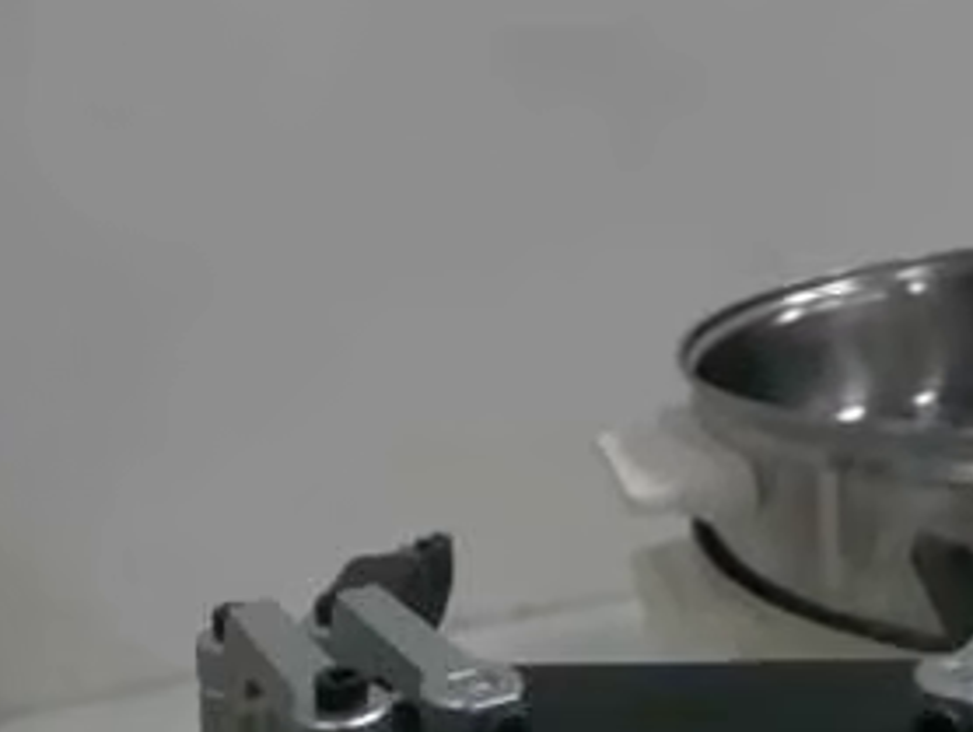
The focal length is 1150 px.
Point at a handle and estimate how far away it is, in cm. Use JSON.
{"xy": [680, 478], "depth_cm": 40.5}
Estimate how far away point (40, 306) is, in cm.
66.2
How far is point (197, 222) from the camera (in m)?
0.669
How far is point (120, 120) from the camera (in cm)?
65.0
